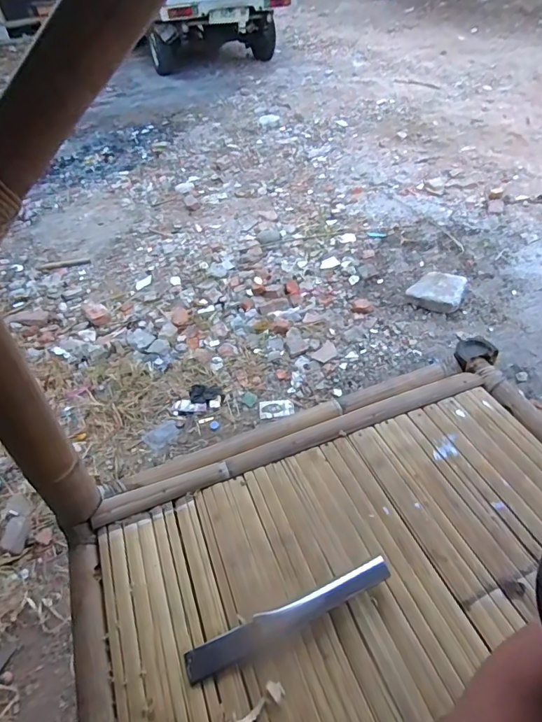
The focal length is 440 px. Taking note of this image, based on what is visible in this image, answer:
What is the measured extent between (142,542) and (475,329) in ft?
4.842

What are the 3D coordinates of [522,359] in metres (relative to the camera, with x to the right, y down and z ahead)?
(0.905, -0.004, 1.579)

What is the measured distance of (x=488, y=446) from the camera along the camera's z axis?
0.700 m

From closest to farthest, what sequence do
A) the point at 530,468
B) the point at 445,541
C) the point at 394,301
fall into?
the point at 445,541 < the point at 530,468 < the point at 394,301

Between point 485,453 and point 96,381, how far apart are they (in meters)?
1.412

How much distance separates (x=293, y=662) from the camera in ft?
1.700

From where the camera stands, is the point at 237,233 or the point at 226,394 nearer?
the point at 226,394

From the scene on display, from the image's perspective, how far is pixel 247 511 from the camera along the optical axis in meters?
0.653

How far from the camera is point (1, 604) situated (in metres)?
1.166

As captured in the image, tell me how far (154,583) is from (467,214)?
7.358 ft

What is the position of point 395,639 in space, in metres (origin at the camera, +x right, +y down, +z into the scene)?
(0.150, 0.333, 0.526)

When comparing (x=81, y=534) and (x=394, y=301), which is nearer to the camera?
(x=81, y=534)

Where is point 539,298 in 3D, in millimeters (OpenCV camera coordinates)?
(1055, -246, 1726)

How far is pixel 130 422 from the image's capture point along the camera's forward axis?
5.096 ft

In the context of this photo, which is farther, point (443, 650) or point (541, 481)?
point (541, 481)

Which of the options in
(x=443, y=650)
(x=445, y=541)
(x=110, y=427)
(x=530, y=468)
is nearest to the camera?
(x=443, y=650)

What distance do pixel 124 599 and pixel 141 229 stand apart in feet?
7.206

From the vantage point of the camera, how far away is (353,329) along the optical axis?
5.728ft

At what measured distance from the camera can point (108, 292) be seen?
2.070 metres

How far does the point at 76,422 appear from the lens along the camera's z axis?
1.555m

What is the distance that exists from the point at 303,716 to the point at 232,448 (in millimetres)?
369

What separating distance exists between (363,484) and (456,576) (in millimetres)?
167

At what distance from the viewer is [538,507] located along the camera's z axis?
62.6cm
